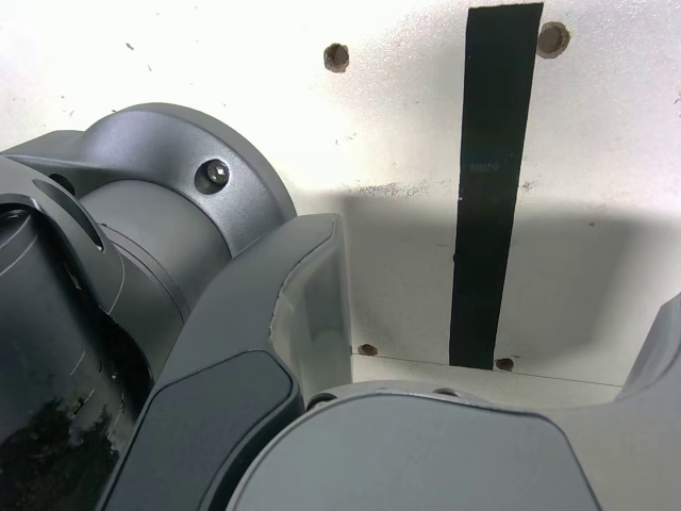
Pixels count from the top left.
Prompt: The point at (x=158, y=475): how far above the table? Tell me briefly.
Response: It's 122 millimeters up.

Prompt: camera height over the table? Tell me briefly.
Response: The camera is at 144 millimeters.

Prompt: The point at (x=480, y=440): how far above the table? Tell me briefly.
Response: Its height is 111 millimeters.

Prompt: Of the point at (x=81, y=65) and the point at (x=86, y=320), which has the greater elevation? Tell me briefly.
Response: It's the point at (x=86, y=320).

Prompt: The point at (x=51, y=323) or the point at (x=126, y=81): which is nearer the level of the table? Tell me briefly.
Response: It's the point at (x=126, y=81).

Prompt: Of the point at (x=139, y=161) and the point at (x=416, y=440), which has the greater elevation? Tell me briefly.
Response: It's the point at (x=416, y=440).

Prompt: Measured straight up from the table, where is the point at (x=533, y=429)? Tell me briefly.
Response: It's 108 millimeters up.

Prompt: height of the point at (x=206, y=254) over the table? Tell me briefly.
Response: Its height is 36 millimeters.

